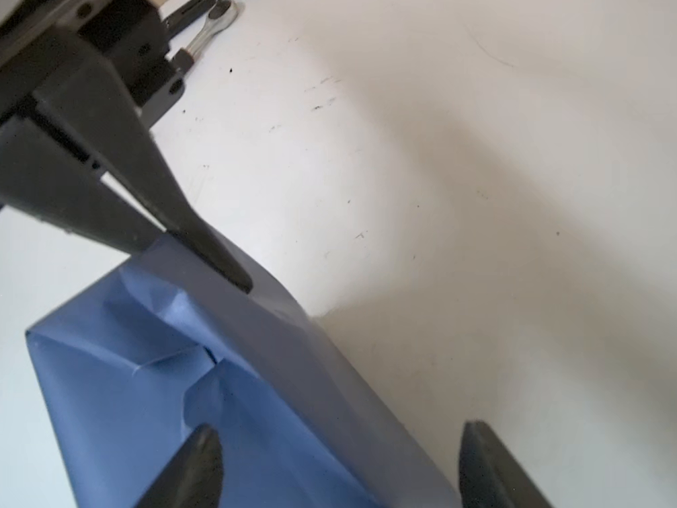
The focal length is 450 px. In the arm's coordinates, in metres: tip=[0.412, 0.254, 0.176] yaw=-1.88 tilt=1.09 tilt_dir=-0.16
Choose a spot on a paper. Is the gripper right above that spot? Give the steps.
Paper: pixel (239, 428)
Spot straight below the gripper: (378, 466)
Offset right in the picture ≈ -0.038 m
Offset up in the picture ≈ 0.009 m
Picture right, in the arm's axes = (cos(yaw), sin(yaw)) = (cos(-1.88), sin(-1.88)) = (-0.304, -0.953)
Picture up, in the arm's axes = (-sin(yaw), cos(yaw)) = (0.953, -0.304)
Move = offset right × picture right + offset up × picture up = -0.038 × (-0.304, -0.953) + 0.009 × (0.953, -0.304) = (0.020, 0.033) m
Goal = tip + move = (0.412, 0.254) + (0.020, 0.033) = (0.432, 0.287) m
Length of the move = √(0.020² + 0.033²) = 0.039 m
Lined up (within 0.02 m)? 0.039 ≥ 0.02, so no
